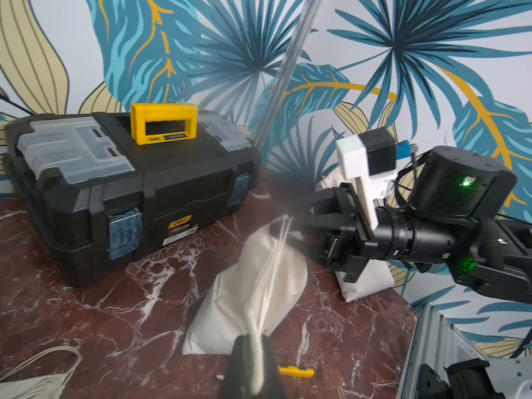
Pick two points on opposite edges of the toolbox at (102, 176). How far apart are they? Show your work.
Actual span ≈ 39.6 cm
Opposite edges: (28, 213), (223, 117)
Span in pixels = sqrt((223 - 28)^2 + (213 - 117)^2) = 217 px
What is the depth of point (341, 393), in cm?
43.0
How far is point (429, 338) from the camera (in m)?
0.610
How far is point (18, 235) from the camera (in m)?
0.399
